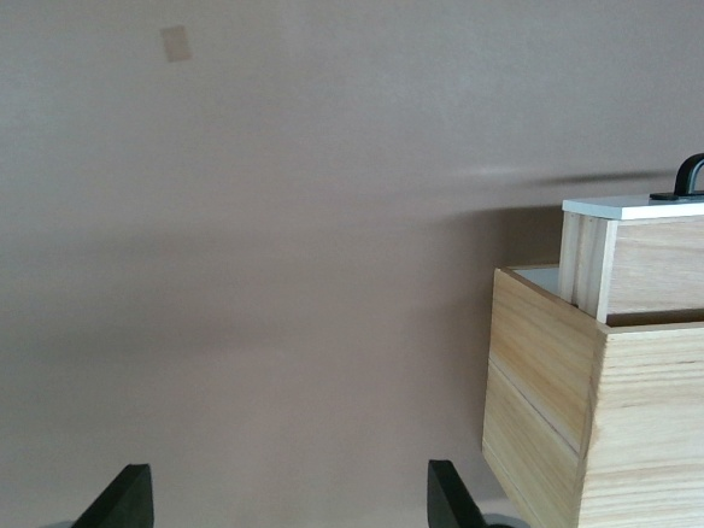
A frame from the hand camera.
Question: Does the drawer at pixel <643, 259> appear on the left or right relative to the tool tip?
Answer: right

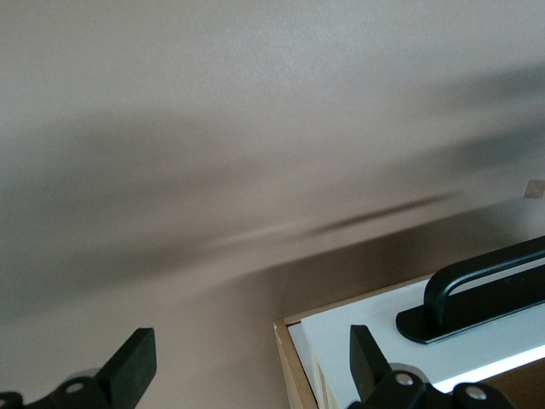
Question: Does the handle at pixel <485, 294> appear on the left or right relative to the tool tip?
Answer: right

